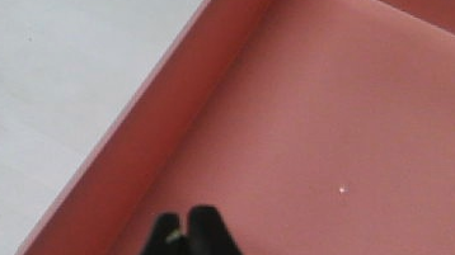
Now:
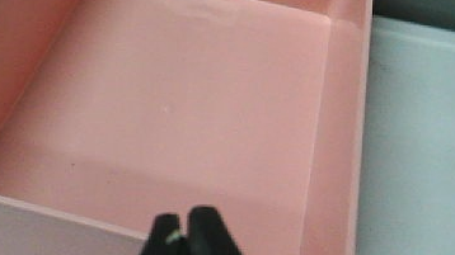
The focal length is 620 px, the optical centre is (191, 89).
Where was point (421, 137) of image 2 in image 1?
out of view
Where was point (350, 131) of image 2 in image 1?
out of view
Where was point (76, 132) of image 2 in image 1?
[238, 196]
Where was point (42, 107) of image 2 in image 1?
[206, 153]
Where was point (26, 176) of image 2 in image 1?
hidden
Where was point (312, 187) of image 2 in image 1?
out of view
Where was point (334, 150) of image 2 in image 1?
out of view
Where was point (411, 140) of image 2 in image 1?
out of view
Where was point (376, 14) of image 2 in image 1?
out of view
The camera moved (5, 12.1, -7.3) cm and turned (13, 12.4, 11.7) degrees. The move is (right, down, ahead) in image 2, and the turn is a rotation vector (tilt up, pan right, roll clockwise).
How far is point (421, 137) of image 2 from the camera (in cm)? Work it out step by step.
In image 1: out of view, so can't triangulate
Depth ≈ 45.8 cm
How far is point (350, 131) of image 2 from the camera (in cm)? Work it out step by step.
In image 1: out of view, so can't triangulate
Depth ≈ 35.7 cm
